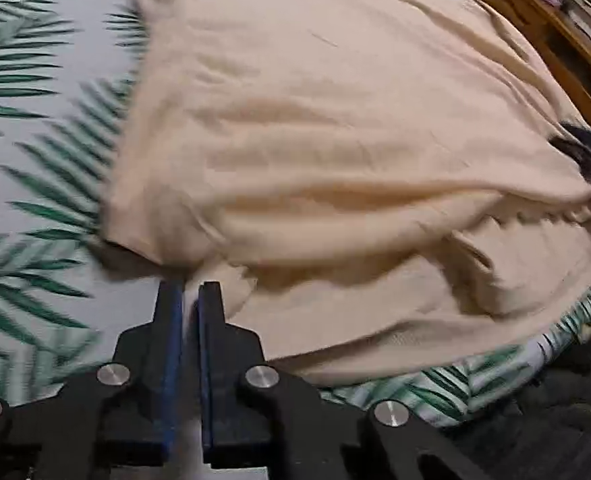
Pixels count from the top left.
estimated depth of the point at 338,112	20.3 centimetres
farther of the point at 477,189 and the point at 300,169	the point at 477,189
closer to camera (the point at 173,331 vs the point at 356,287)	the point at 173,331
